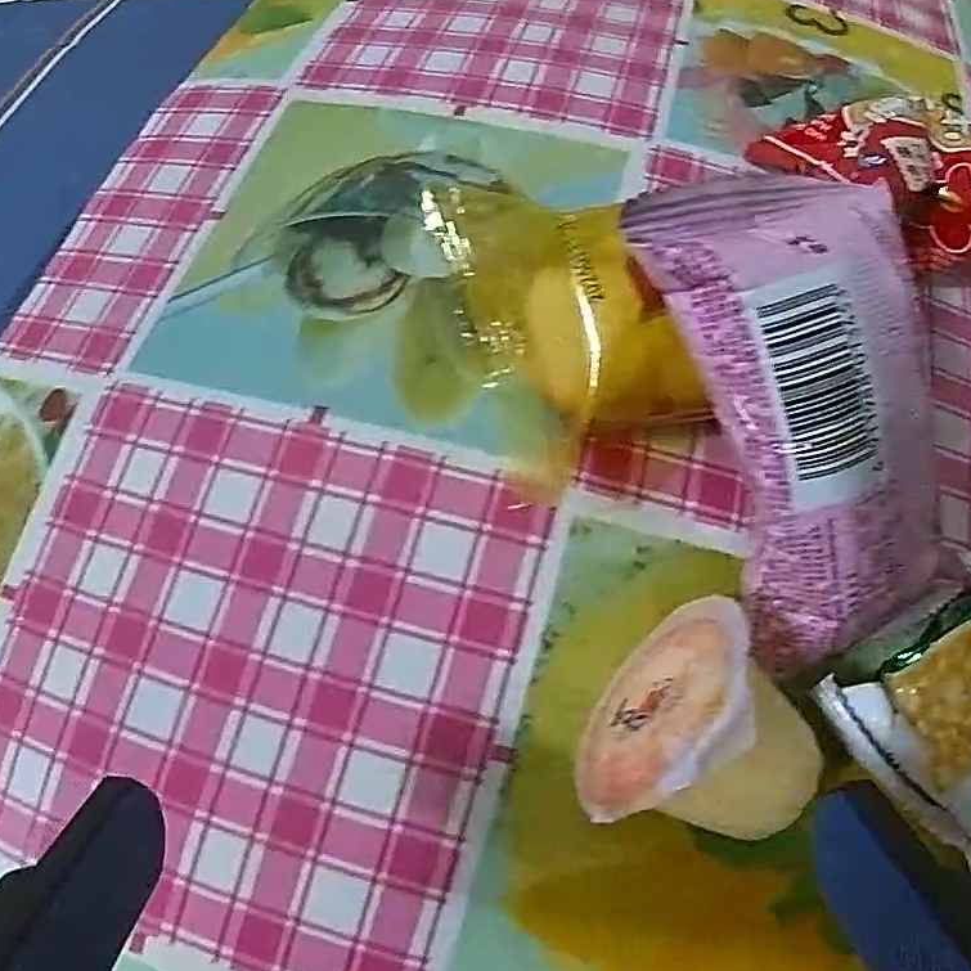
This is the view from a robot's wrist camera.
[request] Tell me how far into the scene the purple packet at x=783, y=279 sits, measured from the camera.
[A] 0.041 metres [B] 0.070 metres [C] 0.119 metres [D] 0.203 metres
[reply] C
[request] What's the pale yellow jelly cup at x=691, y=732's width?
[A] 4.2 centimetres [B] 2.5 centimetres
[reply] A
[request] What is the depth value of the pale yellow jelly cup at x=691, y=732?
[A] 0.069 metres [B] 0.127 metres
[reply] B
